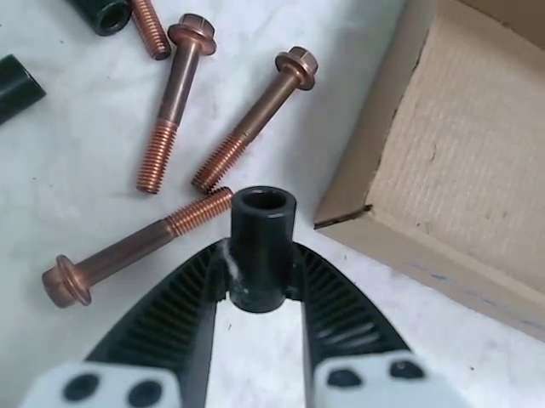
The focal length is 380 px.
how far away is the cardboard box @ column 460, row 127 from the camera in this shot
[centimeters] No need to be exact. Depth: 22 cm.
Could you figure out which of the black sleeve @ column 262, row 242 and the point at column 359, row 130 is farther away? I think the point at column 359, row 130.
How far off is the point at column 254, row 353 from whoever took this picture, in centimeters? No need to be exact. Somewhere near 18 cm.
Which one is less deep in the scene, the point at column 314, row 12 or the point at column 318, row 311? The point at column 318, row 311 is nearer the lens.
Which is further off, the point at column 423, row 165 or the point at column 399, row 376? The more distant is the point at column 423, row 165.
